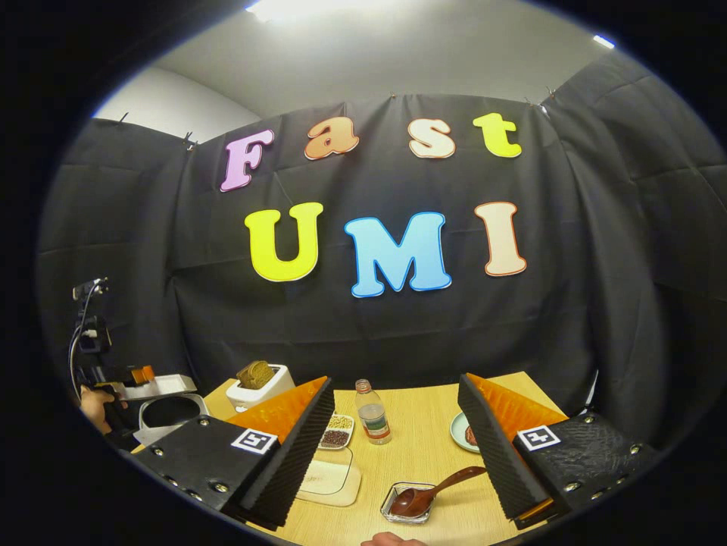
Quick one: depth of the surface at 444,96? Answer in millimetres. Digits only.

855

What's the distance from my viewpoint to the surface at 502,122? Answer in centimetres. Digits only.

79

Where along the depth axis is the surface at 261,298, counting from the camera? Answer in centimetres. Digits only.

91

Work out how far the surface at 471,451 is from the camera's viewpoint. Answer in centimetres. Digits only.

36

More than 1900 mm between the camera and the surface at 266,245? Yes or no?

no

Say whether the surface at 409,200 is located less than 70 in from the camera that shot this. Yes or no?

yes

